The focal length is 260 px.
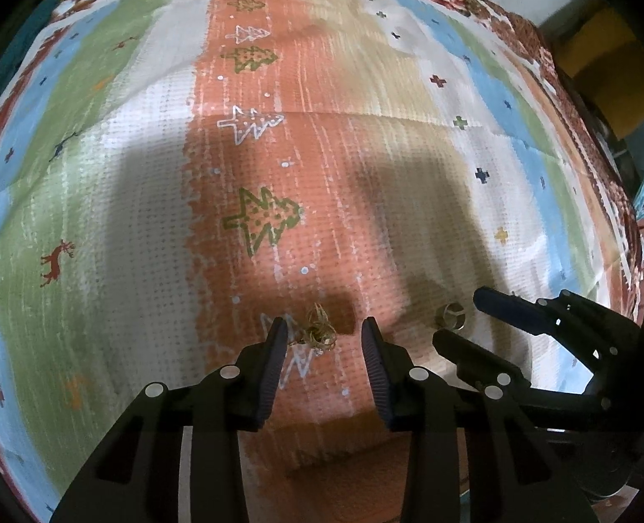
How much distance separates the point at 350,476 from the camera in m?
0.10

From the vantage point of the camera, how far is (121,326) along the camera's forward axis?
0.10m

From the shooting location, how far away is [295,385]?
0.389 feet

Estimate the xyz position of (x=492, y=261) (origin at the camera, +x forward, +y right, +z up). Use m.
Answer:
(0.172, 0.135, 0.000)

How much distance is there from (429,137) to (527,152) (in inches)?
7.37

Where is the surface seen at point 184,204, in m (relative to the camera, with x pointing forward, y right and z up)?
(0.124, -0.075, 0.031)

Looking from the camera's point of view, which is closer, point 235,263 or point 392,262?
point 235,263

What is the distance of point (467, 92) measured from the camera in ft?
0.70

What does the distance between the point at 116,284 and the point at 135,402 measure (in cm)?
7.7

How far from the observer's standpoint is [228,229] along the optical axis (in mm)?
129

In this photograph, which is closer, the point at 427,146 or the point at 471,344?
the point at 471,344

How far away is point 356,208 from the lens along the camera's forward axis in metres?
0.15

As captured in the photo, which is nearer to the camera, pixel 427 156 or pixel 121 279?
pixel 121 279

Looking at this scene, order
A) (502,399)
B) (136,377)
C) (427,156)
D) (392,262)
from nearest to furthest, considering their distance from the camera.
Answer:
(502,399) → (136,377) → (392,262) → (427,156)

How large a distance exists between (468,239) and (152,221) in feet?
0.68

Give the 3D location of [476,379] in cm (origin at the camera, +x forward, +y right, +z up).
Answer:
(9.5, 7.2, -5.5)

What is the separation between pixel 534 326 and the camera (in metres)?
0.11

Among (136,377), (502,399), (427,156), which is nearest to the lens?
(502,399)

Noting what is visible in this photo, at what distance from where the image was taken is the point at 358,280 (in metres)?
0.14

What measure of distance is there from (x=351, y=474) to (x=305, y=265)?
0.12 meters

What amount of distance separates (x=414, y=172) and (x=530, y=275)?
15.4cm

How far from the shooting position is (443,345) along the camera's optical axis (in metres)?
0.12

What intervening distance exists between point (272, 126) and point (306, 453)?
19.6 cm
